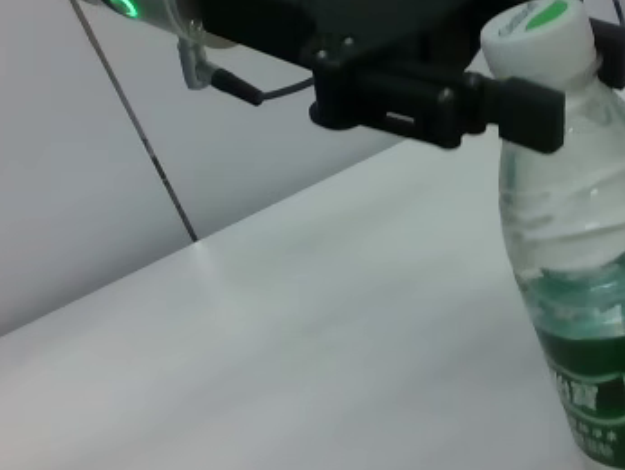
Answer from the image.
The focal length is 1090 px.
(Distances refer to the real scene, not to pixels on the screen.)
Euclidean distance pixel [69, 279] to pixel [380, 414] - 400 millimetres.
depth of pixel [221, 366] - 672 millimetres.
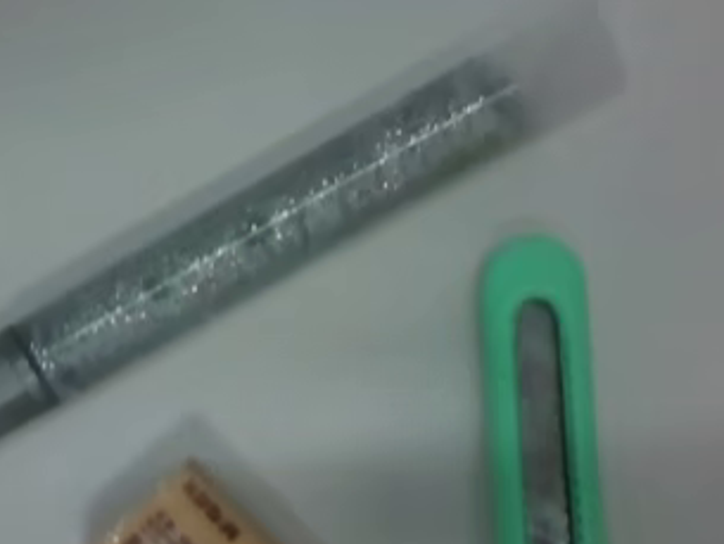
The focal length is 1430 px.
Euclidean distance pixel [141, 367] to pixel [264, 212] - 30 millimetres.
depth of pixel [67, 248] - 216 millimetres.
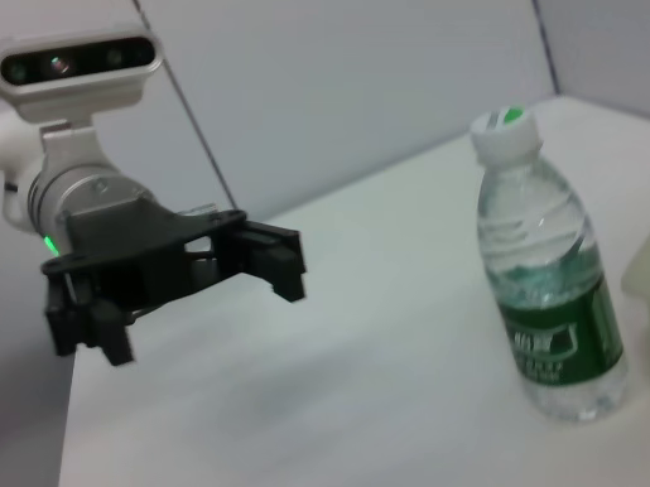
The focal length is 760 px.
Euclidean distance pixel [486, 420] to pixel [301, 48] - 495 millimetres.
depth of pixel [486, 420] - 453 millimetres.
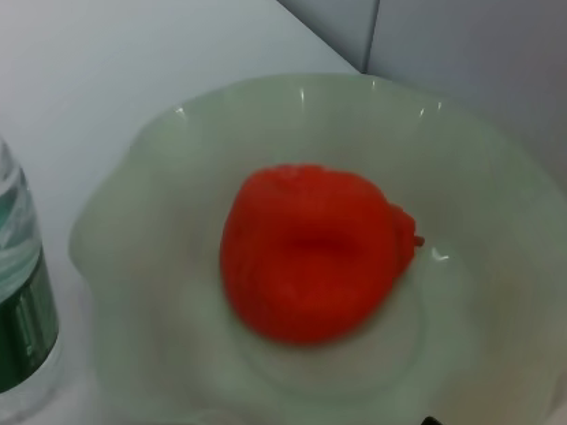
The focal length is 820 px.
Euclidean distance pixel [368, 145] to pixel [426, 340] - 101 millimetres.
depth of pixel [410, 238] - 383 millimetres.
